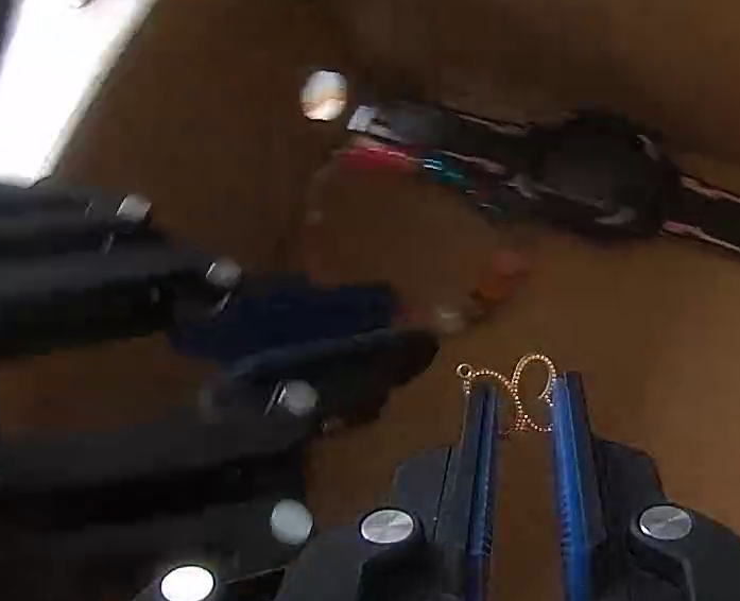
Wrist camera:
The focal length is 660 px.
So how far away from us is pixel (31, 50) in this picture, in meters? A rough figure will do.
The camera is 1.58 meters from pixel (31, 50).
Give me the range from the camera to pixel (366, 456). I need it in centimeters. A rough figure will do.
Pixel (366, 456) sits about 24 centimeters away.
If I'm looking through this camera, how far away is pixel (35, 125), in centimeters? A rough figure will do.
143 centimeters or so.
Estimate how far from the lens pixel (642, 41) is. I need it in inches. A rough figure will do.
I'd say 7 inches.
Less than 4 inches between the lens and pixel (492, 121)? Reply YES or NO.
NO
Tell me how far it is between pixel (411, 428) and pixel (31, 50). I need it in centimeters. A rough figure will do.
I'd say 181 centimeters.
